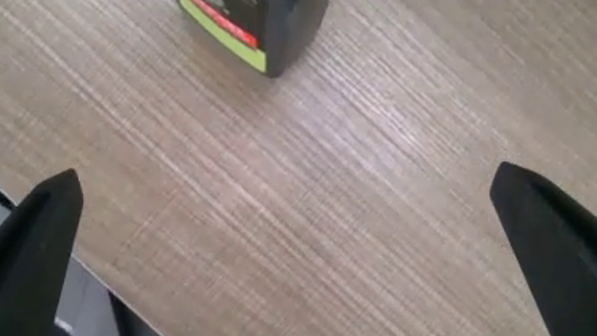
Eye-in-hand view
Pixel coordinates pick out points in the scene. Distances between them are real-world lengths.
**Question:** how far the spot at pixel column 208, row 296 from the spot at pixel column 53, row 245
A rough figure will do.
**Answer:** 0.16 m

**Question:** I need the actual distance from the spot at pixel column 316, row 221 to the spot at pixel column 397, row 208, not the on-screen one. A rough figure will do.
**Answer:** 0.04 m

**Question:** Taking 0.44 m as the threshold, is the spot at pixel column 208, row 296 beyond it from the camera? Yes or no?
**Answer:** No

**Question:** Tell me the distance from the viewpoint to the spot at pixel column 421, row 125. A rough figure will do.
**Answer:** 0.27 m

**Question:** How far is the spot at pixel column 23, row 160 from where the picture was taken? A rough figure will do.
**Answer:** 0.25 m

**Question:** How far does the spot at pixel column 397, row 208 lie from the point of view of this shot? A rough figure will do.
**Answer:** 0.26 m

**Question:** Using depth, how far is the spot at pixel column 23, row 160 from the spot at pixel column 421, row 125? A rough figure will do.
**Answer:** 0.20 m

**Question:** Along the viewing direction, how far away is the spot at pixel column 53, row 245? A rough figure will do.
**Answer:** 0.10 m

